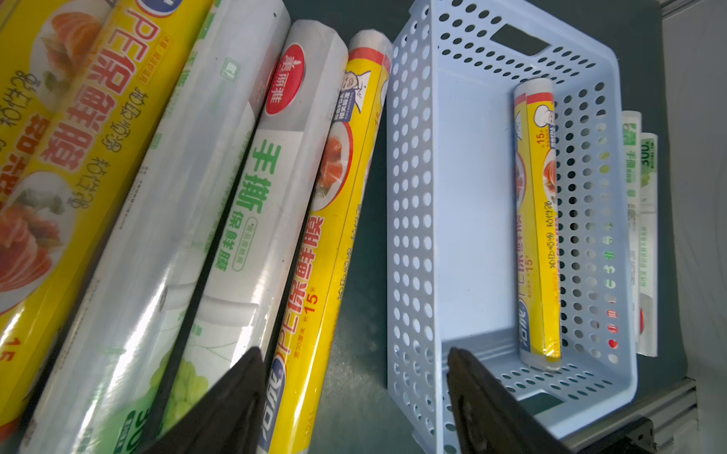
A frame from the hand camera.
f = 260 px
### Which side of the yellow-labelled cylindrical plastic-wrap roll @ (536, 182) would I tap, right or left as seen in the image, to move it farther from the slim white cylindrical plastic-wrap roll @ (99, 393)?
Left

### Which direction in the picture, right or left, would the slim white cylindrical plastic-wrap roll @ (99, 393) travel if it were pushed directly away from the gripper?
Left

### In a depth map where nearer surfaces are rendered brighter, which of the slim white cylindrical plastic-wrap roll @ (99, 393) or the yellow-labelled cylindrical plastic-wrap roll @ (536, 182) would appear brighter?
The slim white cylindrical plastic-wrap roll

